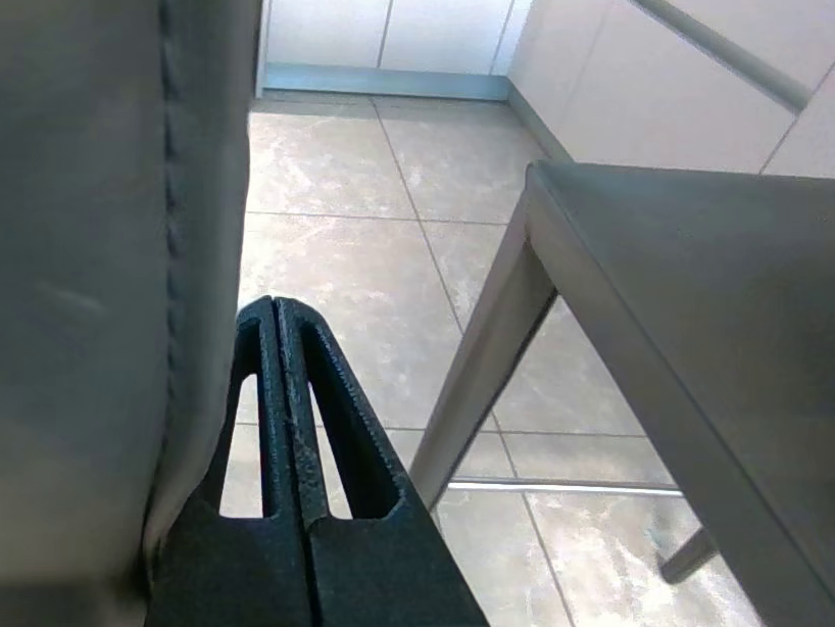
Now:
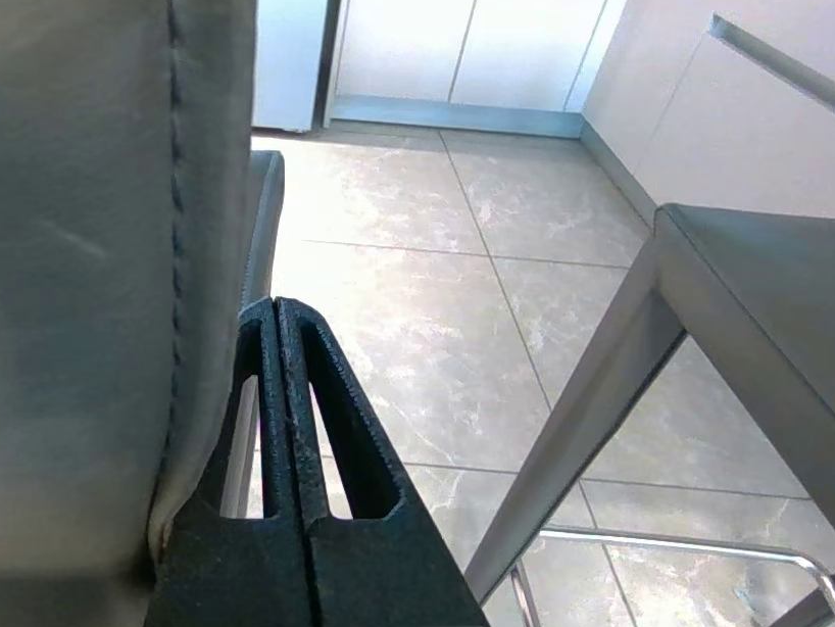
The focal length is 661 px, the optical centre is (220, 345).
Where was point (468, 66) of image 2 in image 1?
[394, 32]
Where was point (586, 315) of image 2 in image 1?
hidden
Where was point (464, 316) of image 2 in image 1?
[394, 280]
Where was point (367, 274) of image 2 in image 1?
[299, 243]
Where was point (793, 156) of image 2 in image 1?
[696, 112]
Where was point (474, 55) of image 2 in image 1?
[400, 20]
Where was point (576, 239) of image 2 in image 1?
[502, 200]
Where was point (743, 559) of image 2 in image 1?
[651, 498]
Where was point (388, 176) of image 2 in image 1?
[320, 144]
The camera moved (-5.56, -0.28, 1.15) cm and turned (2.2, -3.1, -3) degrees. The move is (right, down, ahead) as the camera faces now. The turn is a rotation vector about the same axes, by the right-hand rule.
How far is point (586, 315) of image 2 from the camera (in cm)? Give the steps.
Match in image 1: hidden, so can't triangulate
Depth by eye ~ 131.0 cm
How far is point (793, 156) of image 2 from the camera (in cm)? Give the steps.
Match in image 1: (696, 112)
Lens distortion: small
Without the rotation = (696, 112) rotated by (-2.2, 3.1, 3) degrees = (758, 158)
Disparity in x = 758 - 793 = -35 px
Pixels from centre = 758 - 220 = 538 px
Depth = (focal length * move right - pixels from centre * move ahead) / disparity = (661 * (-5.56) - 538 * 1.15) / (-35) = (-3675.16 - 618.7) / (-35) = -4293.86 / (-35) = 122.7 cm
